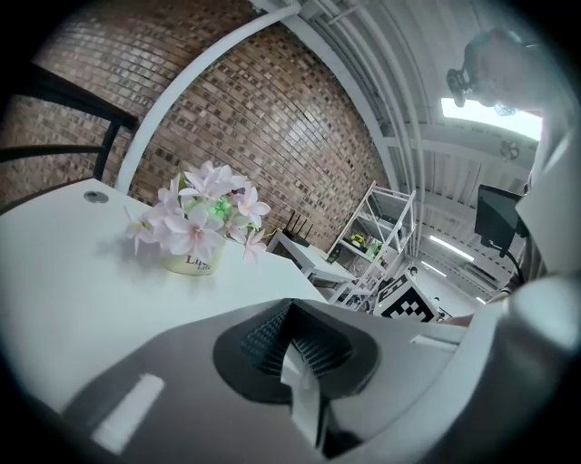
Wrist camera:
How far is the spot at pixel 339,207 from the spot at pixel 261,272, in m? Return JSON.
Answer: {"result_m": 1.437}
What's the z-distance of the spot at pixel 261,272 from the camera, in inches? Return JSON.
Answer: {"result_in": 15.1}
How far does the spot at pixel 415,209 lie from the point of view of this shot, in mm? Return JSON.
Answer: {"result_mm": 2252}
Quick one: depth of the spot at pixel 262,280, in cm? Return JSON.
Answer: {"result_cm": 34.5}
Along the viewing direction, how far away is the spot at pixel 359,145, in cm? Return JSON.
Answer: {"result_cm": 132.7}
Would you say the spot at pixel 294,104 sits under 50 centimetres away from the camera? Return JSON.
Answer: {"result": false}
